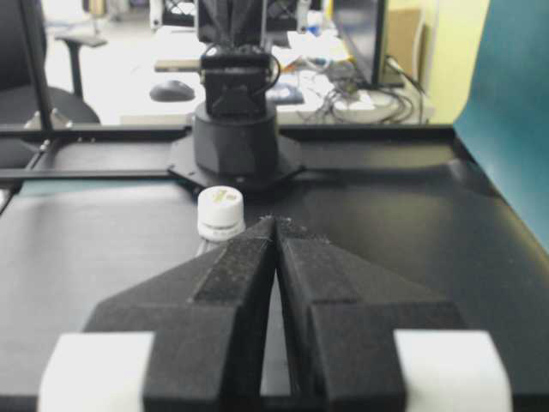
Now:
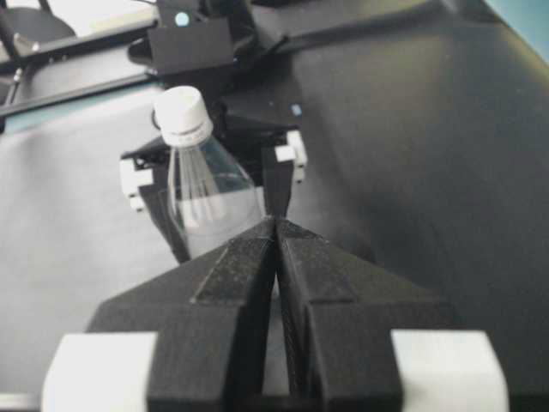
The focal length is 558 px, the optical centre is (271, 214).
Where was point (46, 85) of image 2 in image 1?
[70, 160]
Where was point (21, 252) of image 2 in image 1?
[6, 308]
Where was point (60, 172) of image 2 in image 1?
[64, 240]
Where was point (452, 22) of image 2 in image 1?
[456, 188]
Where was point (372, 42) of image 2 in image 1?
[381, 189]
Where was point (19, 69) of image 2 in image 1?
[47, 141]
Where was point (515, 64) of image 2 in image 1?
[509, 236]
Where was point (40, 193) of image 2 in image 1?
[40, 256]
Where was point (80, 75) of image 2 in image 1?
[104, 159]
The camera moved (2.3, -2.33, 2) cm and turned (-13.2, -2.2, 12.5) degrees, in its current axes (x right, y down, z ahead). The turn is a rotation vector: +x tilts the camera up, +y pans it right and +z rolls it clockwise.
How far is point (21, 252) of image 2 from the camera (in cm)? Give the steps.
Same point in image 1: (6, 308)
Lens distortion: small
With the camera's turn undone = (6, 308) rotated by (13.2, 2.2, -12.5) degrees = (49, 230)
Parallax in x = 49 - 21 = 28 px
Pixels from centre = 49 - 271 = -222 px
Depth = (focal length × move right - pixels from centre × move ahead) / parallax = (558 × 2.3 - (-222) × 2) / 28 = (1283.4 - (-444)) / 28 = 1727.4 / 28 = 61.7 cm
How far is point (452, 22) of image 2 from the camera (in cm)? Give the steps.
Same point in image 1: (456, 188)
Lens distortion: small
With the camera's turn undone = (456, 188) rotated by (13.2, 2.2, -12.5) degrees = (464, 10)
Parallax in x = 464 - 452 = 12 px
Pixels from centre = 464 - 271 = 193 px
Depth = (focal length × move right - pixels from centre × move ahead) / parallax = (558 × 2.3 - 193 × 2) / 12 = (1283.4 - 386) / 12 = 897.4 / 12 = 74.8 cm
